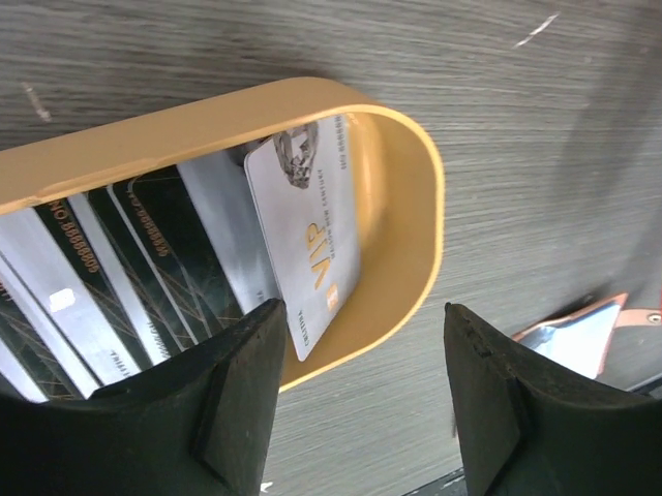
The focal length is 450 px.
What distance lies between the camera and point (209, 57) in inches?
5.55

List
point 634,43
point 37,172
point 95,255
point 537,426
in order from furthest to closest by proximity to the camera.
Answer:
point 634,43 → point 95,255 → point 37,172 → point 537,426

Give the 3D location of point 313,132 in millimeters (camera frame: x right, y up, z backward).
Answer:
(-5, 37, -146)

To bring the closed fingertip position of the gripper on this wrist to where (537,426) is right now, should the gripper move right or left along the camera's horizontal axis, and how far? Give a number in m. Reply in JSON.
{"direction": "right", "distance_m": 0.018}

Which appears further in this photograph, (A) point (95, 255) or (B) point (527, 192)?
(B) point (527, 192)

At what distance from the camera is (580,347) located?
352 mm

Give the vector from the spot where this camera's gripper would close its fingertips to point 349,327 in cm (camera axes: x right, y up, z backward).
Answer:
(-0.3, -1.4, -3.6)

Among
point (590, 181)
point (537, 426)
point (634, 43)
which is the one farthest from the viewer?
point (590, 181)

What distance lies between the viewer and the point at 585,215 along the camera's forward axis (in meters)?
0.28

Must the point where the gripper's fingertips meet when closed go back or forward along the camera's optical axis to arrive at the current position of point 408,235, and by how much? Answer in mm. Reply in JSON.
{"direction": "forward", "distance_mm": 31}

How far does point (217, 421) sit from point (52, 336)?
0.09 metres

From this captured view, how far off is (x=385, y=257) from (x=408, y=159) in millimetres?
50

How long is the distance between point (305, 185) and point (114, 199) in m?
0.06

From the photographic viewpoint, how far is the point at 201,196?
14.0 cm

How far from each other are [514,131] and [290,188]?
130mm

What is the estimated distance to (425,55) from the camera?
0.17m

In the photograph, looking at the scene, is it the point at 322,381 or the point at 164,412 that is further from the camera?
the point at 322,381

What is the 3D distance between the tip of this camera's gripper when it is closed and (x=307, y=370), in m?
0.04

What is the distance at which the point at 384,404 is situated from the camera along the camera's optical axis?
0.29 metres

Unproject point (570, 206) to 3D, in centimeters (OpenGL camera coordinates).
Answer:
(14.9, 2.6, -26.5)

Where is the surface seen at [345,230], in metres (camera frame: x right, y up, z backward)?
(0.006, 0.007, -0.178)

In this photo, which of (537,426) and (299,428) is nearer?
(537,426)

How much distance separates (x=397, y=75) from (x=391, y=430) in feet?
0.81

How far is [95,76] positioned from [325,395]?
0.643 feet

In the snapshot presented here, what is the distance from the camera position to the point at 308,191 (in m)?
0.15

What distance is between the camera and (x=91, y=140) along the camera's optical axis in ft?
0.40

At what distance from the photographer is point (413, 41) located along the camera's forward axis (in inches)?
6.50
